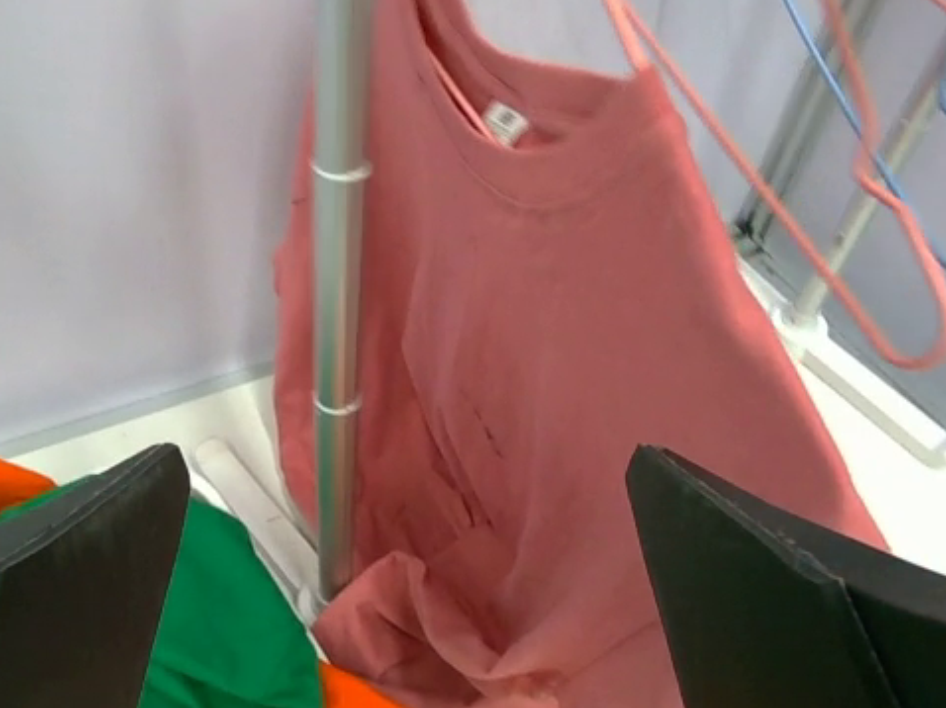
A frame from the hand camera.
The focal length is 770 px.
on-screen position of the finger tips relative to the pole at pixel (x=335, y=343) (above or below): Below
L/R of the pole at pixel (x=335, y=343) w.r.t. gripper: Left
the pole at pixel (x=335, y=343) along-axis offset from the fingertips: 0.15 m
